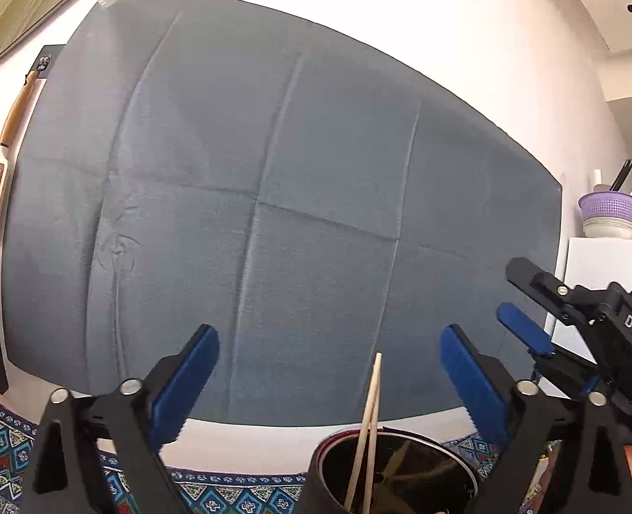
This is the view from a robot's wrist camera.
depth check: the surface at <432, 300> beyond the surface at <324, 152>?
(a) No
(b) Yes
(b) Yes
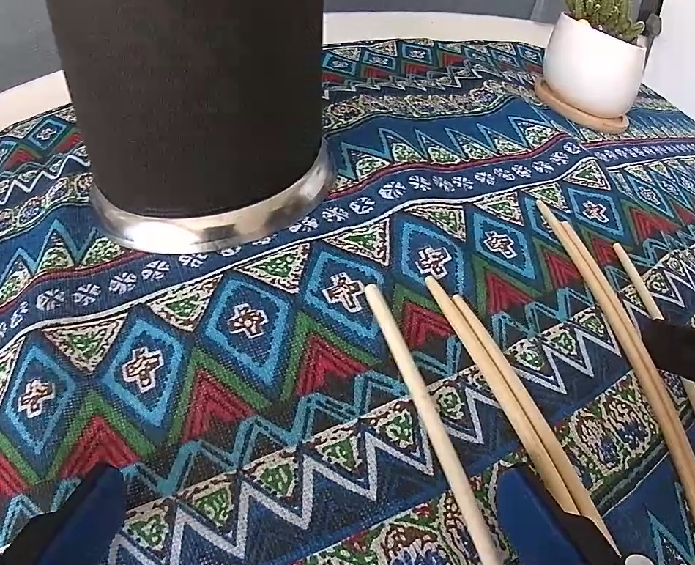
depth check: the surface at <470, 459> beyond the surface at <619, 130>?
(a) No
(b) Yes
(a) No
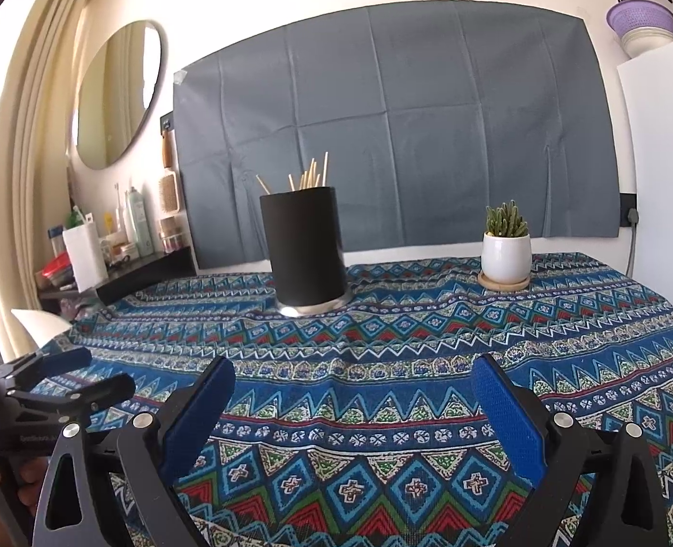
depth check: the surface at <212, 441> beyond the surface at <354, 479>?
(a) No
(b) Yes
(b) Yes
